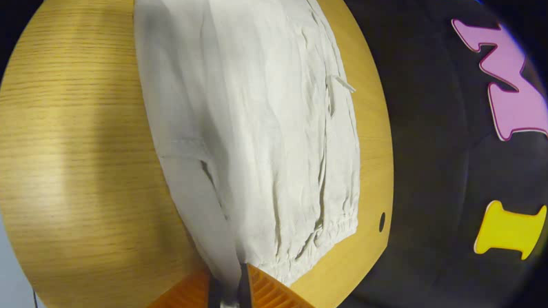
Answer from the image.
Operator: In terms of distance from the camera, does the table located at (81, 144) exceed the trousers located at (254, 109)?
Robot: No.
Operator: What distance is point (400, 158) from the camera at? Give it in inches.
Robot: Approximately 26.1 inches.
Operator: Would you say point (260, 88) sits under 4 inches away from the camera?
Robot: No.
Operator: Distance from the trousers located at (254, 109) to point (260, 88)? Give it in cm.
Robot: About 2.7 centimeters apart.
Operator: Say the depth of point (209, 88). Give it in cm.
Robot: Looks like 14.5 centimeters.
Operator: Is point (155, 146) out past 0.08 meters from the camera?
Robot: Yes.
